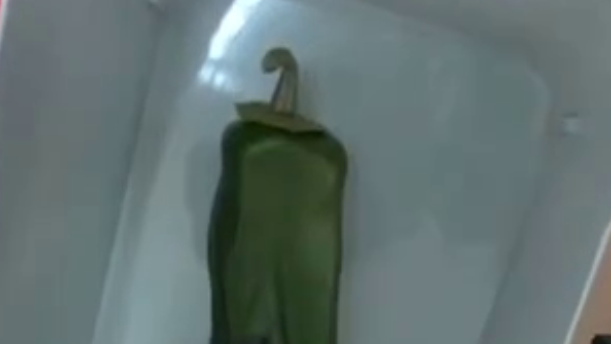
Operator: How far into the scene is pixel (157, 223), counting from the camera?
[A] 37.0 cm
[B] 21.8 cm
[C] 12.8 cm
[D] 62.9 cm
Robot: B
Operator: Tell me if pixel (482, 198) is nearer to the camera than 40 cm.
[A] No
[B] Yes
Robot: B
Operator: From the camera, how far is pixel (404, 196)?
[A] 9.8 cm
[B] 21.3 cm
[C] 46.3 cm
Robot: B
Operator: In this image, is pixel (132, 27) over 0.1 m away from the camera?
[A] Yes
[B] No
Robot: A
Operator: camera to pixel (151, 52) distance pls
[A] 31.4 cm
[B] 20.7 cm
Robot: B
